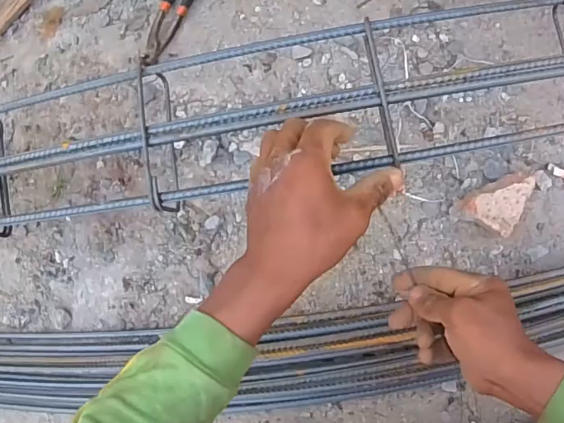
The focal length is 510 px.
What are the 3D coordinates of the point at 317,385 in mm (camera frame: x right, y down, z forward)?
(38, 213, 593)

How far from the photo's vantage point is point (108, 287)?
25.92 inches

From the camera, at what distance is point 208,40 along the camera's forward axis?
0.690 metres

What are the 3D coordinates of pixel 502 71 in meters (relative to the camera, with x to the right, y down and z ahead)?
(0.212, -0.132, 0.442)

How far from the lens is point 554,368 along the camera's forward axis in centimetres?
33.5

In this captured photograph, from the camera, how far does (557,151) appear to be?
58.2cm

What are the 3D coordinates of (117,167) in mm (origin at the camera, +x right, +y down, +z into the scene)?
(-232, -56, 683)

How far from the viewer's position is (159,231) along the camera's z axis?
66.4 cm

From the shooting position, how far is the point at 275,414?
597 mm

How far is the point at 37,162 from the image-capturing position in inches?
19.14

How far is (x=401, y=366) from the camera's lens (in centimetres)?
58.9

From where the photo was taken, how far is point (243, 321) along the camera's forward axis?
0.333 metres
